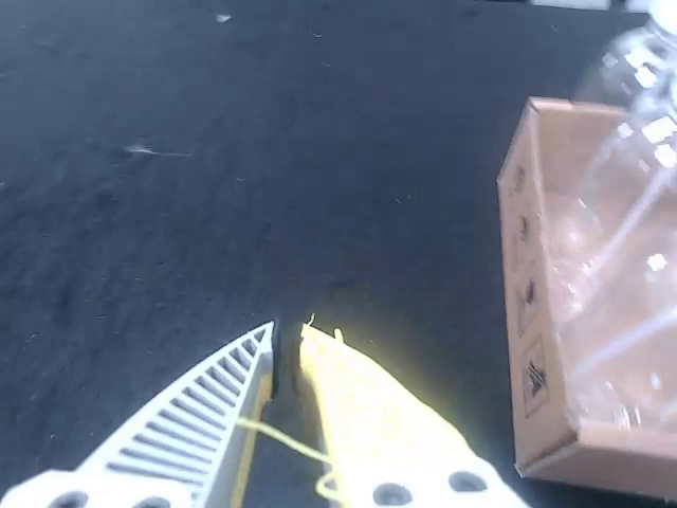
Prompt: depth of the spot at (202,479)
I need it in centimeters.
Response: 7.9 cm

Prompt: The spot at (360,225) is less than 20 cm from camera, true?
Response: No

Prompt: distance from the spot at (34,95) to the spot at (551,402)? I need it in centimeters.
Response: 31.9 cm

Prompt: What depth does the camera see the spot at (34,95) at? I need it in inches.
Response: 11.6 in

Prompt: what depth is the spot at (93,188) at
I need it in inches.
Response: 9.8 in

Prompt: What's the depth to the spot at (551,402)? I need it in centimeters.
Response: 14.8 cm

